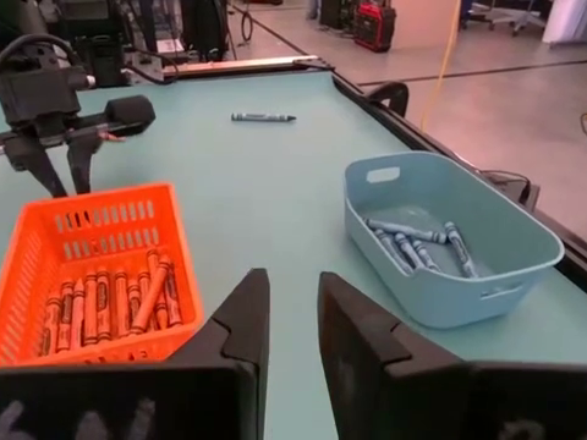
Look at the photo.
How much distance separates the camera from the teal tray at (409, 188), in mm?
About 367mm.
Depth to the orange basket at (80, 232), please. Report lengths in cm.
About 31.3cm.
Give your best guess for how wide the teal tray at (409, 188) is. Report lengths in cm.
About 15.9cm.
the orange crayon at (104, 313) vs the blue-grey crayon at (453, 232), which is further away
The blue-grey crayon.
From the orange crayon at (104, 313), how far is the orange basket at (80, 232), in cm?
About 7.8cm.
